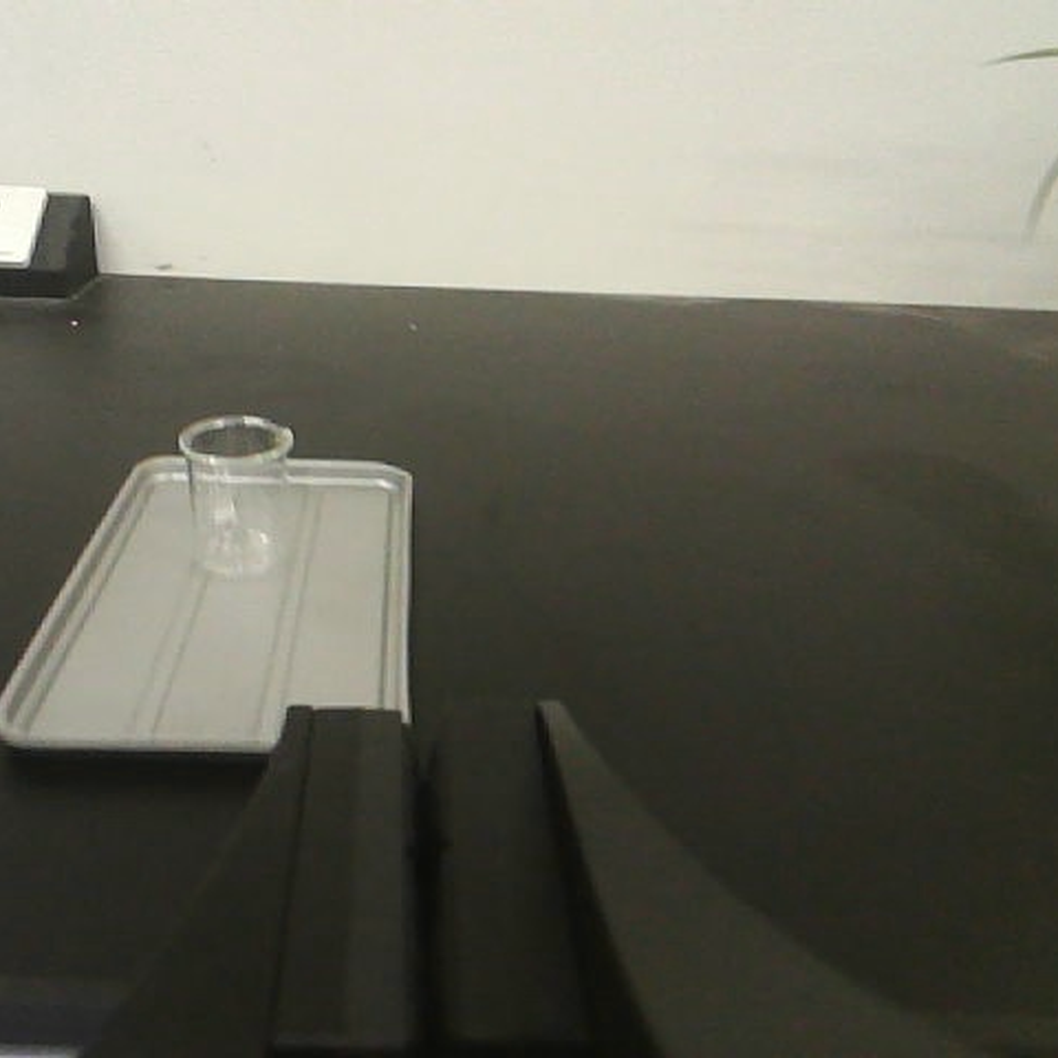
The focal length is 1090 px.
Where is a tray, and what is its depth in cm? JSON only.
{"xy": [157, 655], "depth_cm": 43.7}
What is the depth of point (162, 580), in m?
0.490
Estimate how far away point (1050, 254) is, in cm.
98.0
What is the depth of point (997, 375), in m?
0.826
